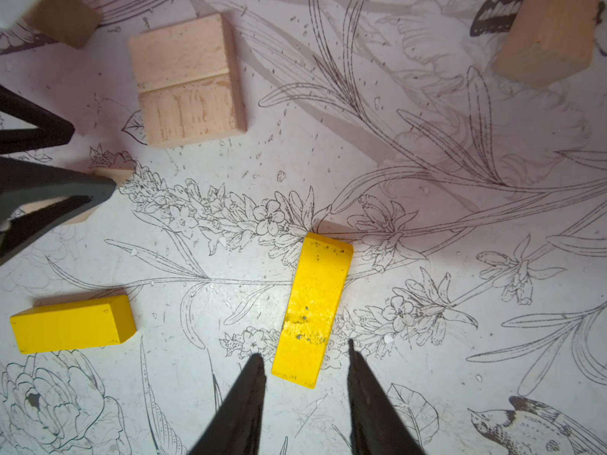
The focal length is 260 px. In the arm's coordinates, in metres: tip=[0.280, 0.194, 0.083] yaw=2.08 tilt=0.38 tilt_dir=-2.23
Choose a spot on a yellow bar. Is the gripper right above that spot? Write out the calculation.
Yellow bar: pixel (313, 307)
Spot straight below the gripper: (322, 300)
Offset right in the image ≈ -0.006 m
Offset up in the image ≈ -0.005 m
Image right, in the arm's axes = (cos(yaw), sin(yaw)) = (cos(2.08), sin(2.08)) = (-0.487, 0.873)
Image up, in the arm's axes = (-sin(yaw), cos(yaw)) = (-0.873, -0.487)
Move = offset right · image right + offset up · image up = -0.006 · (-0.487, 0.873) + (-0.005) · (-0.873, -0.487) = (0.007, -0.003) m
Goal = tip + move = (0.280, 0.194) + (0.007, -0.003) = (0.287, 0.191) m
Distance to move = √(0.007² + (-0.003)²) = 0.008 m
Lined up (within 0.02 m)? 0.008 < 0.02, so yes
